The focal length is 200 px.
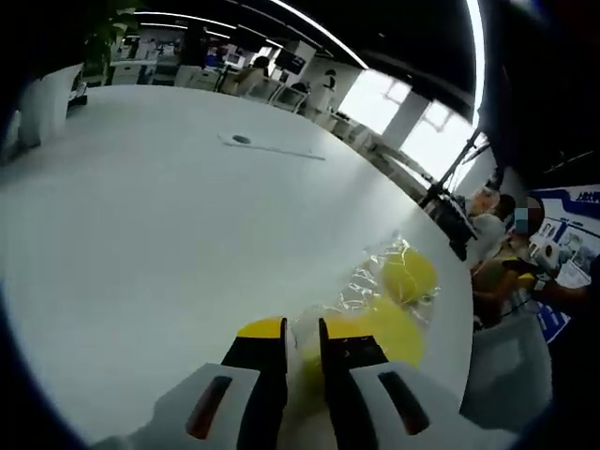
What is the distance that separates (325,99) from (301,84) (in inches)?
30.01

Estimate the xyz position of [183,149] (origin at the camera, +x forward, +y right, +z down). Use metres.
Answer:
(0.246, -0.183, -0.115)

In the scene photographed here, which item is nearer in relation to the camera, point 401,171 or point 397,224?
point 397,224

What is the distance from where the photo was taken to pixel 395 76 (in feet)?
12.38

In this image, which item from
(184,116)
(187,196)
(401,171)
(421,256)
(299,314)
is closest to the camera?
(299,314)

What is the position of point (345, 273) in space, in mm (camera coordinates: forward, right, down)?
(220, 48, 55)

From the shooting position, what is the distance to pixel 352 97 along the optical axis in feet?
15.44

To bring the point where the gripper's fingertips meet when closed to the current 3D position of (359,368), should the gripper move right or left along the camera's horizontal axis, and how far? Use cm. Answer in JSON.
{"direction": "right", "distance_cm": 2.3}

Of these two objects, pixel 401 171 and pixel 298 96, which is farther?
pixel 298 96

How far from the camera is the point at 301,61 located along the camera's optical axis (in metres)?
2.68

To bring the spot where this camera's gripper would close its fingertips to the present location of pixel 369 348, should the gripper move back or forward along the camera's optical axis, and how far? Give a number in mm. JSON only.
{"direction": "back", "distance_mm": 55}

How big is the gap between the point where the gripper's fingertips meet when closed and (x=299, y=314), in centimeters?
3.8

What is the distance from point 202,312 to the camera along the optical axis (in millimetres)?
116

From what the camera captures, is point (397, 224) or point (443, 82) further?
point (443, 82)

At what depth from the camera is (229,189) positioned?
23.1cm

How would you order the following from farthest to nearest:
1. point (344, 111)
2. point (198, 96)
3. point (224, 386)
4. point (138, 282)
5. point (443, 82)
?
point (344, 111) > point (443, 82) > point (198, 96) > point (138, 282) > point (224, 386)

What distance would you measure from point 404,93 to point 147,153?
565.7 cm

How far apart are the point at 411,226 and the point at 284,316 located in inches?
18.02

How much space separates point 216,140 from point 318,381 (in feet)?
1.24

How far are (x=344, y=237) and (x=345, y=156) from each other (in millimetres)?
516

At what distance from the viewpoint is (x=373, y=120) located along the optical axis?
14.741 feet

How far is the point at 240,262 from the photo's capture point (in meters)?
0.17

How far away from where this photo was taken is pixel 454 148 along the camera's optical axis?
3.33 metres

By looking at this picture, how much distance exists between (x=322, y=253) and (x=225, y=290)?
12.1 cm

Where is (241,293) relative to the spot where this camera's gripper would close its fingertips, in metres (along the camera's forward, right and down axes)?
(0.019, -0.046, 0.003)

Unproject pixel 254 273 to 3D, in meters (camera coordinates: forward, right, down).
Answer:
(0.164, -0.042, 0.041)

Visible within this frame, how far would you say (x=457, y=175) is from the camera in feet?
10.76
